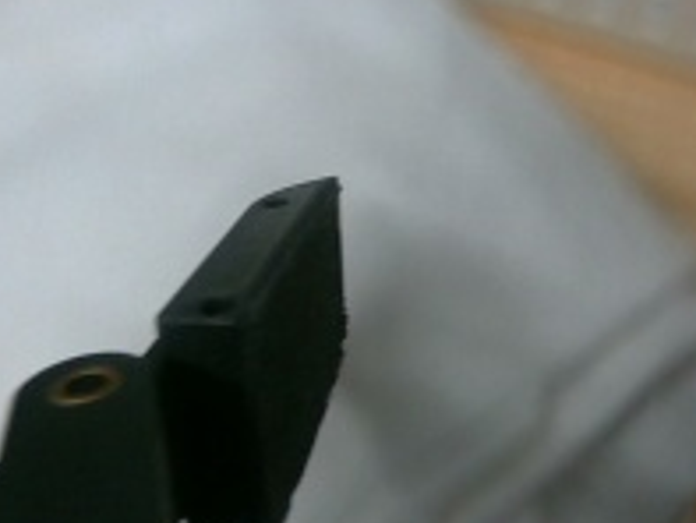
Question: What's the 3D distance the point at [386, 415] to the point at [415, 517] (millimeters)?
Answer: 19 millimeters

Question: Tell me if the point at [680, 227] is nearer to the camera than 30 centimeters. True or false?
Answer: true

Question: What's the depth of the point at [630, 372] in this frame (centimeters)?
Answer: 14.5 centimeters

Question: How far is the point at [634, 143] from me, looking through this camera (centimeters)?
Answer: 19.5 centimeters

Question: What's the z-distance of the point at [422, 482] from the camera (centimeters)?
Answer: 14.0 centimeters

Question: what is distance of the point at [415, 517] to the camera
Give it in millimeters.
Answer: 138 millimeters

